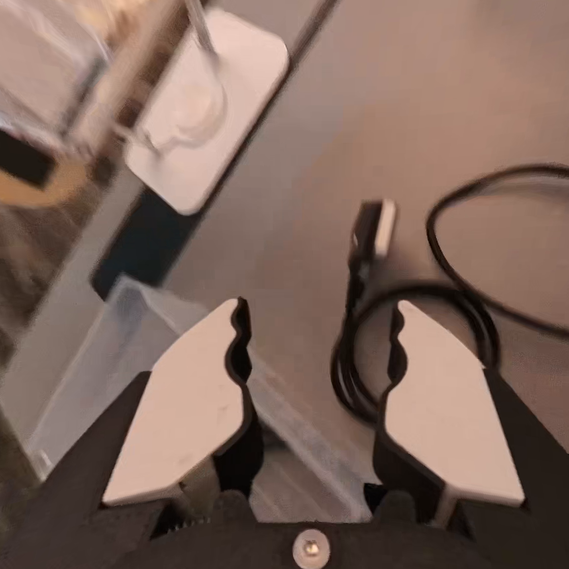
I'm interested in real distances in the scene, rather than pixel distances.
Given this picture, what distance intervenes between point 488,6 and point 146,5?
28.3 cm

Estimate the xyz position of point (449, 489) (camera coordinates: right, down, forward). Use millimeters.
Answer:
(32, 39, 54)

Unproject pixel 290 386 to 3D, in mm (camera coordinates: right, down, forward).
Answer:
(9, 106, 321)

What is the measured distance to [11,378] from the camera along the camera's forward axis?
1.832 ft

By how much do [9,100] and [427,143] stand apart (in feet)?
1.083

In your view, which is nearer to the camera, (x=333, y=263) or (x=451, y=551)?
(x=451, y=551)

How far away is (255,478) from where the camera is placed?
32.0 centimetres

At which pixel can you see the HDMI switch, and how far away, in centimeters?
(372,231), 22.7 centimeters

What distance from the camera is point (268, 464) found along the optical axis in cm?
31.6

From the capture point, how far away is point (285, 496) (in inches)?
11.83

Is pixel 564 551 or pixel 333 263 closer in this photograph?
pixel 564 551

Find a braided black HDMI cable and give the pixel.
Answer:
(529, 170)

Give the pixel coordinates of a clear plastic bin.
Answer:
(137, 339)

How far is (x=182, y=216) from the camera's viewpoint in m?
0.436

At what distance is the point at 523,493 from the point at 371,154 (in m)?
0.321

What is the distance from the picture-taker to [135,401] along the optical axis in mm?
83

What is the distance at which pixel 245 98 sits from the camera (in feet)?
1.355

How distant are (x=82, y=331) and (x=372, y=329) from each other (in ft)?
1.375

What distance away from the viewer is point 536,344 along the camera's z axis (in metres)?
0.226
